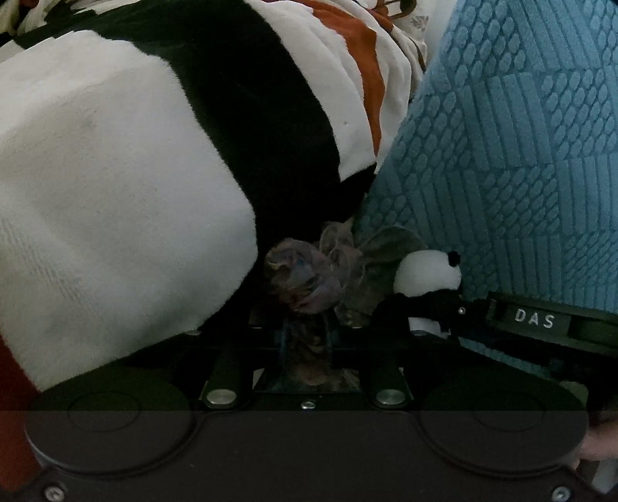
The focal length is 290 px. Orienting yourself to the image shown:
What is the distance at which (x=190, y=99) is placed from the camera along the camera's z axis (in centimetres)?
10.3

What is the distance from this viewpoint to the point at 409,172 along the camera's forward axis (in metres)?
0.190

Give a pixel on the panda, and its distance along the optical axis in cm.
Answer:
[425,270], 20.9 cm

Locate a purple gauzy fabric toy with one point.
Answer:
(305, 278)

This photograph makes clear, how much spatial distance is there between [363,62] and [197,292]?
10.67 inches

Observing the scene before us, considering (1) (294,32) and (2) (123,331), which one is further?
(1) (294,32)

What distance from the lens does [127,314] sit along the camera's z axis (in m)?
0.078

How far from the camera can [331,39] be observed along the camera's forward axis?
192 millimetres

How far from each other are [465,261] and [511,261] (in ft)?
0.135

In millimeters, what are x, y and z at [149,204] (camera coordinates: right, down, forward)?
(-54, -18, 86)

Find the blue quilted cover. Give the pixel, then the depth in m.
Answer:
[522, 155], 0.149 m

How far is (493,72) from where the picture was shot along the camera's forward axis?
4.98 inches

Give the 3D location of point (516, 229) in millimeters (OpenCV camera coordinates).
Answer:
(159, -21, 181)

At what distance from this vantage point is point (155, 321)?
8.8 centimetres

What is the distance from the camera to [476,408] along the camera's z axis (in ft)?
0.176

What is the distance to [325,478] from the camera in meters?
0.041

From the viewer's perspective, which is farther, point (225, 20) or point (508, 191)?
point (508, 191)

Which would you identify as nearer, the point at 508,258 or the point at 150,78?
the point at 150,78

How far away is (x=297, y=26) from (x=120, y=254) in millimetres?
185

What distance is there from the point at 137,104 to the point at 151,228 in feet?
0.164
